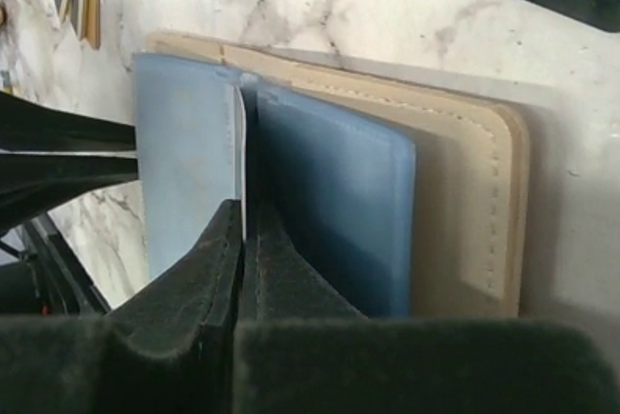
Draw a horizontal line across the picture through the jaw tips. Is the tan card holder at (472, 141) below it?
No.
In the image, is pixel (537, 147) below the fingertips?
No.
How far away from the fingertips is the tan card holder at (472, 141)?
Approx. 6.8 centimetres.
